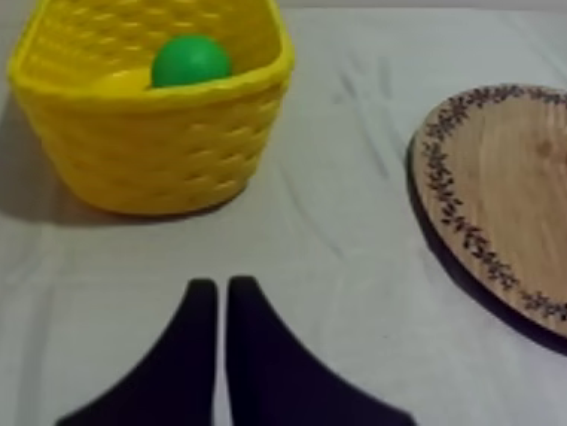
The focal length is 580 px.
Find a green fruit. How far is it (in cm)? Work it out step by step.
Pixel: (192, 61)
Opposite edges: (153, 63), (227, 56)
Apparent span = √((227 - 153)² + (63 - 56)²) = 74 px
Physical span ≈ 6.3 cm
Distance from the camera = focal length × physical span / apparent span = 580 × 6.3 / 74 = 49.4 cm
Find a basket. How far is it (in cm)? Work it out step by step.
Pixel: (154, 142)
Opposite edges: (8, 75), (283, 98)
Apparent span = √((283 - 8)² + (98 - 75)²) = 276 px
Physical span ≈ 18.1 cm
Distance from the camera = focal length × physical span / apparent span = 580 × 18.1 / 276 = 38.0 cm
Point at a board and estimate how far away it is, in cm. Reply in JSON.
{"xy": [520, 201], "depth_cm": 40.4}
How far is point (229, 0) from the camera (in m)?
0.503
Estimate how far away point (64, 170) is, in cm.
39.4
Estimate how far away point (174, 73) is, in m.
0.474
